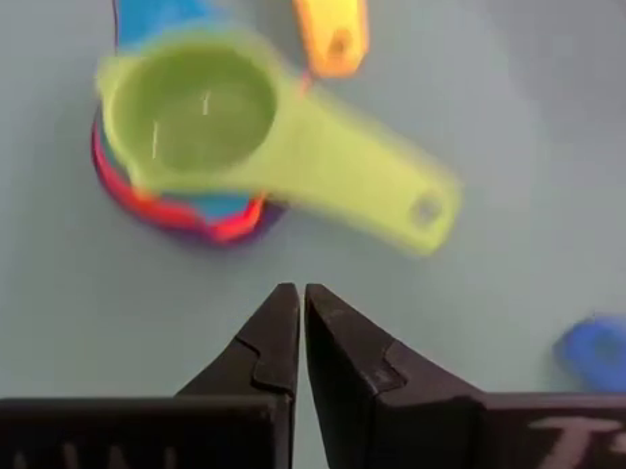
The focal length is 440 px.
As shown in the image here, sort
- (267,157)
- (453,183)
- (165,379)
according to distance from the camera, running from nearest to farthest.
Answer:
(267,157) < (165,379) < (453,183)

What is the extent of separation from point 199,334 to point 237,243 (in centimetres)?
4.8

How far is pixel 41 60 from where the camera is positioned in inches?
9.57

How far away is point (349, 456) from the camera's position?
7.0 cm

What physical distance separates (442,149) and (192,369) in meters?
0.168

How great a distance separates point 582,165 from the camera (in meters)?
0.237

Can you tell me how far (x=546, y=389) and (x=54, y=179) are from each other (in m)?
0.263

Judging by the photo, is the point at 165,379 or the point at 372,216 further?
the point at 165,379

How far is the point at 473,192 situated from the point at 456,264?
0.039 meters

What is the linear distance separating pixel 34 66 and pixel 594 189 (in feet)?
1.034

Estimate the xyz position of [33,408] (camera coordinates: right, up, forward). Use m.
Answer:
(-0.022, -0.014, 0.033)

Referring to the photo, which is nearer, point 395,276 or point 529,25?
point 395,276

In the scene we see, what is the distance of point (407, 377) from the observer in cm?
6.4

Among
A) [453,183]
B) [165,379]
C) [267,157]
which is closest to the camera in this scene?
[267,157]

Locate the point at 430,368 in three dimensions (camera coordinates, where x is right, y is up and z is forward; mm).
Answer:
(17, -20, 67)

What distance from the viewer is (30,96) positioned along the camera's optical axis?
0.774 ft

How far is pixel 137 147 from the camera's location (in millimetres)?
164

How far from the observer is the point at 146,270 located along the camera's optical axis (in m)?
0.211

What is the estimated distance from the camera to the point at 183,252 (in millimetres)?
215

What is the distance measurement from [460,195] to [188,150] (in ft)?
0.451

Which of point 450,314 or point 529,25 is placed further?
point 529,25

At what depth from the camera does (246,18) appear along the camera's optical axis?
0.255 meters

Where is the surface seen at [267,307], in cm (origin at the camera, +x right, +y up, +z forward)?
(-1.0, -1.5, 8.9)
